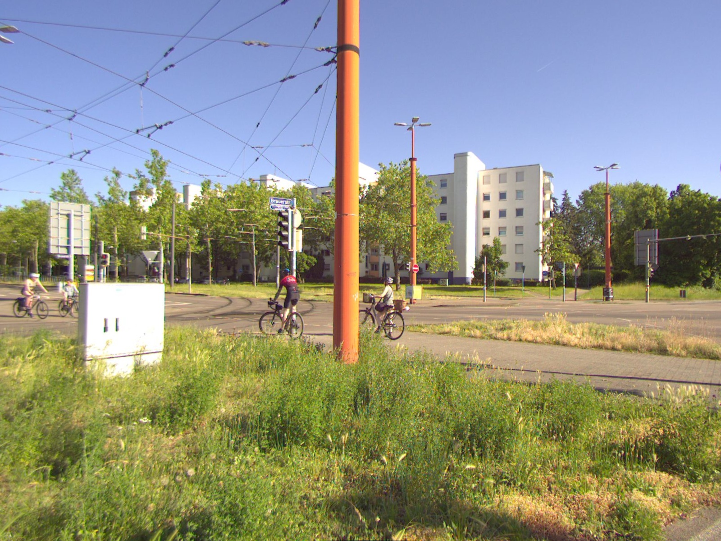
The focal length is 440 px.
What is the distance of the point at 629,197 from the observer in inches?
3058

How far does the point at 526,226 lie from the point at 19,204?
7441 cm

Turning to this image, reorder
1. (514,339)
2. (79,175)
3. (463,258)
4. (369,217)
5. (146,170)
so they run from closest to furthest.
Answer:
1. (514,339)
2. (146,170)
3. (369,217)
4. (79,175)
5. (463,258)

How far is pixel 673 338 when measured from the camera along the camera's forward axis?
31.6 ft

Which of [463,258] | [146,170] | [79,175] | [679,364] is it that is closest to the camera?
[679,364]

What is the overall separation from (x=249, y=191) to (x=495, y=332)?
46.2 meters

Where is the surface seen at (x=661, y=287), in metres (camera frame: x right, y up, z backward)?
(37.76, -2.06, -54.71)

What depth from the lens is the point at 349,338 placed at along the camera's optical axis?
24.9ft

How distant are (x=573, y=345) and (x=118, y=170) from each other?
53.9 m

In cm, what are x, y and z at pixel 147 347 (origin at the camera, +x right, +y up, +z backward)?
(-346, -121, -730)

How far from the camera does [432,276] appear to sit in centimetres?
7694

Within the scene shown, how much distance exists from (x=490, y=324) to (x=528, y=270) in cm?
6112

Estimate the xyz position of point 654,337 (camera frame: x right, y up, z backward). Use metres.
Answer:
(6.92, -1.51, -10.29)

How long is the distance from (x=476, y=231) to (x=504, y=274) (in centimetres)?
823

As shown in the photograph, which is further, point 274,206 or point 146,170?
point 146,170

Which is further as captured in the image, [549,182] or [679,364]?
[549,182]

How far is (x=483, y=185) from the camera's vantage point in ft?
239

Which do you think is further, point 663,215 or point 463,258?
point 463,258

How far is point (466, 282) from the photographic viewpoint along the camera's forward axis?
209 feet

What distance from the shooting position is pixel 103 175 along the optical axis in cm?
5087

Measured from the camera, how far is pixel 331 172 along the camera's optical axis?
790 cm

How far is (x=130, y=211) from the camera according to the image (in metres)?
45.2

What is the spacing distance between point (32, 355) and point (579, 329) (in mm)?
11269
